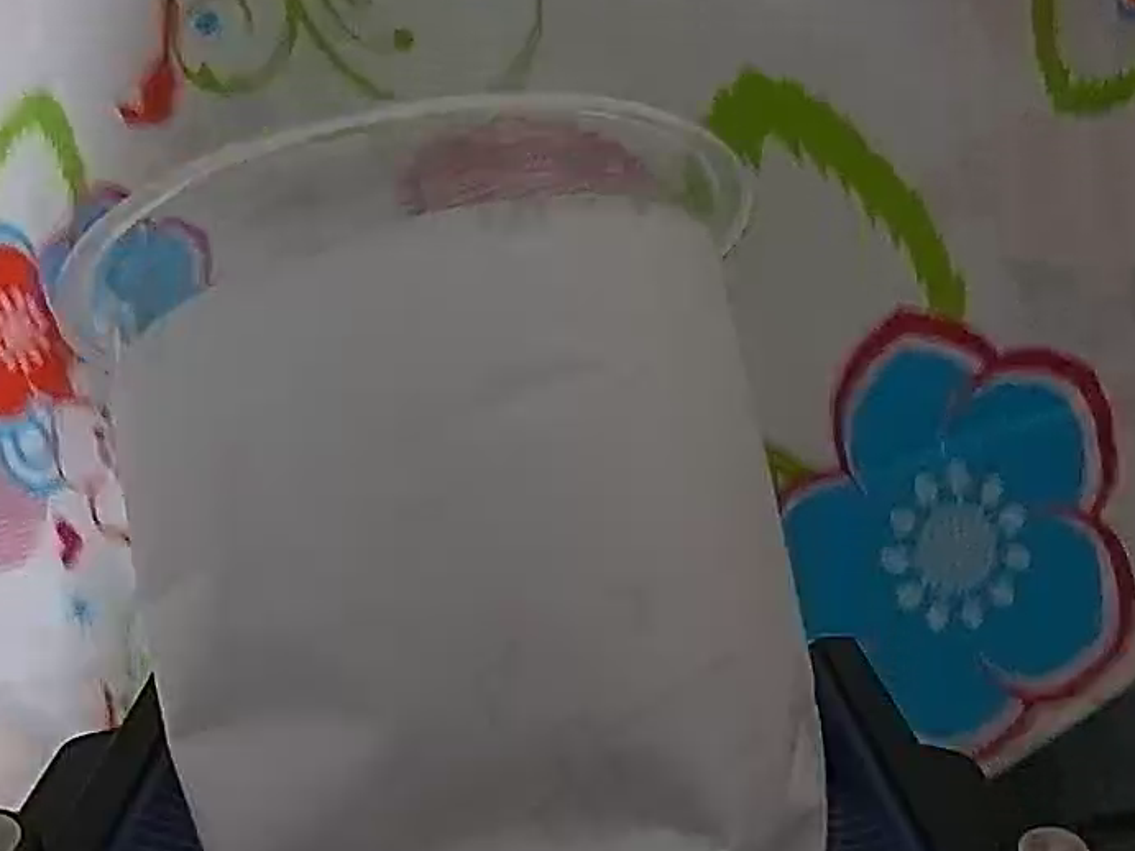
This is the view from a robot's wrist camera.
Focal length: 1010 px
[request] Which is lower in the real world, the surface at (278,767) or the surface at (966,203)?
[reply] surface at (966,203)
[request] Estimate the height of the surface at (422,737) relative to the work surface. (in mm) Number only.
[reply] 118
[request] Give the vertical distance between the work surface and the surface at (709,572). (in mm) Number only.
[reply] 107
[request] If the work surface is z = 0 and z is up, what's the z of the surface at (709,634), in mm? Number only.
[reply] 110
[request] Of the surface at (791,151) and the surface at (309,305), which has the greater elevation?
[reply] surface at (309,305)
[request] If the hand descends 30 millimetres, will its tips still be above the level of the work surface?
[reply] yep
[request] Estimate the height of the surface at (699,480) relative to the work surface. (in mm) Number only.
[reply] 103
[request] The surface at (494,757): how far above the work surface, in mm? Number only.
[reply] 118
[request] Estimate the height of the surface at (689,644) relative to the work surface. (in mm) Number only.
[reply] 111
